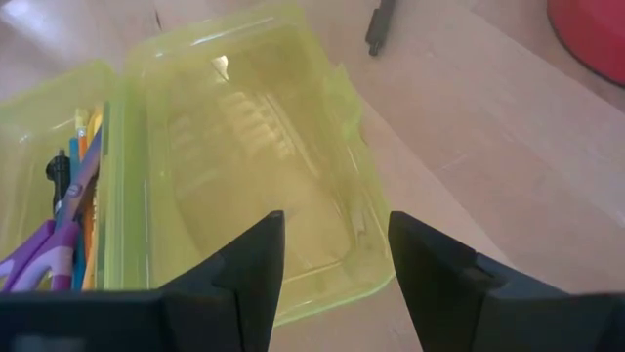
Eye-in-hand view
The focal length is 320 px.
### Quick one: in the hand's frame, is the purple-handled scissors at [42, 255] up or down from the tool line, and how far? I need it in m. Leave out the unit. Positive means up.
-0.055

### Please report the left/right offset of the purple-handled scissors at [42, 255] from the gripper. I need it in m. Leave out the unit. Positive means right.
-0.173

